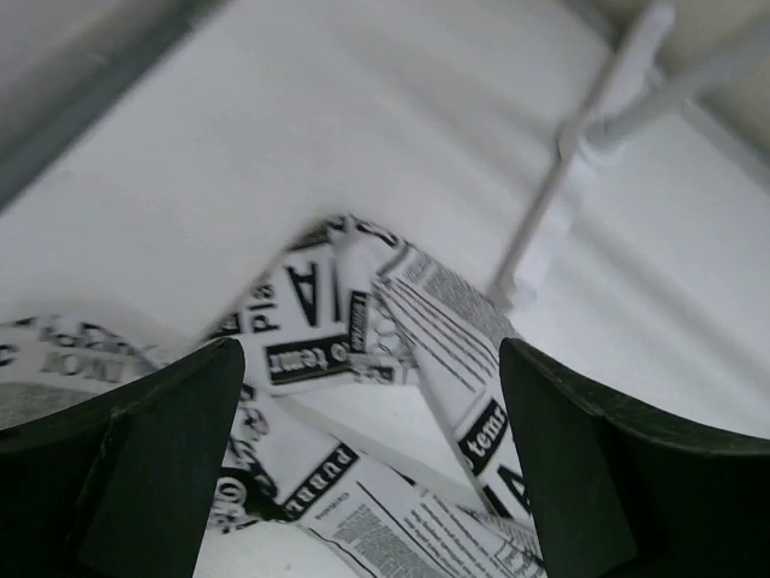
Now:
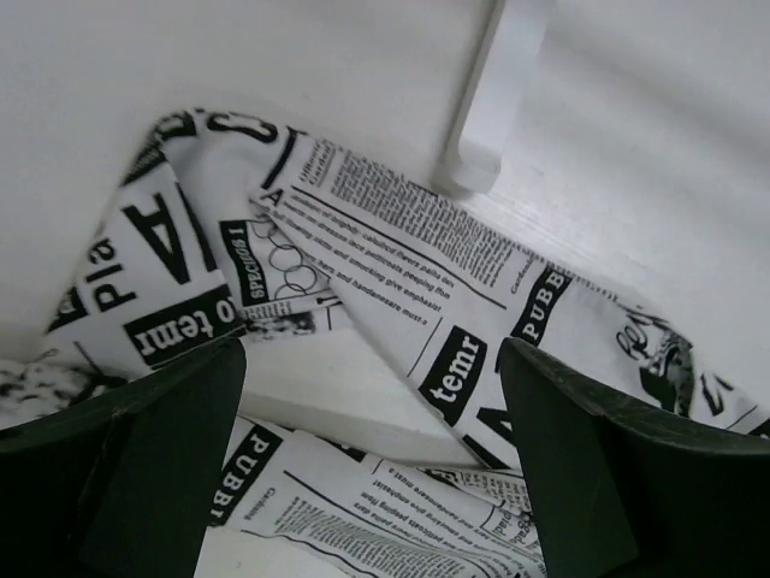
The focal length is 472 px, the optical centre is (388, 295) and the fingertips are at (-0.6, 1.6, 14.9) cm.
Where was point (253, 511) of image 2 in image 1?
[324, 511]
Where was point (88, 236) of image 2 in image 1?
[251, 279]
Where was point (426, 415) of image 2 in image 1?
[458, 467]
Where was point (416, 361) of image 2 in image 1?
[462, 419]
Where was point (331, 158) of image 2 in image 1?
[428, 266]
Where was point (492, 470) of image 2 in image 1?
[502, 517]
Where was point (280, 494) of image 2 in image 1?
[352, 499]
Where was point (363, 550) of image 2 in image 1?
[393, 571]
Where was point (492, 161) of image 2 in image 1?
[532, 291]
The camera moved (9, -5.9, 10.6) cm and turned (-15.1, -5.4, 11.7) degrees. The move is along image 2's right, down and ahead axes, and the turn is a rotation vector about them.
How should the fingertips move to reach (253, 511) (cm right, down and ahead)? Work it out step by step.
Match in image 1: (324, 511)
Lens distortion: small
With the camera's turn undone = (324, 511) rotated by (15.1, 5.4, -11.7) degrees = (401, 377)
Shift in x = 401 - 253 = 148 px
Pixels from centre = 401 - 388 = 13 px
Depth = (focal length · move right - pixels from centre · move ahead) / shift = (472 · 9 - 13 · 10.6) / 148 = (4248 - 137.8) / 148 = 4110.2 / 148 = 27.8 cm
Right of the camera = (x - centre x) · depth / focal length = (253 - 388) · 27.8 / 472 = -8.0 cm
Down from the camera = (y - centre y) · depth / focal length = (511 - 295) · 27.8 / 472 = 12.7 cm
Offset = (right, down, depth) - fingertips = (-8.0, 12.7, 27.8) - (-0.6, 1.6, 14.9) = (-7.4, 11.1, 12.9) cm
Between the fingers? no
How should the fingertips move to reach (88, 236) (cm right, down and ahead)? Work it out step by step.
Match in image 1: (251, 279)
Lens distortion: small
With the camera's turn undone = (251, 279) rotated by (15.1, 5.4, -11.7) degrees = (281, 178)
Shift in x = 281 - 88 = 193 px
Pixels from centre = 281 - 388 = -107 px
Depth = (focal length · move right - pixels from centre · move ahead) / shift = (472 · 9 - (-107) · 10.6) / 193 = (4248 - (-1134.2)) / 193 = 5382.2 / 193 = 27.9 cm
Right of the camera ≈ -17.9 cm
Down from the camera ≈ -3.5 cm
Offset = (right, down, depth) - fingertips = (-17.9, -3.5, 27.9) - (-0.6, 1.6, 14.9) = (-17.3, -5.1, 13.0) cm
Between the fingers? no
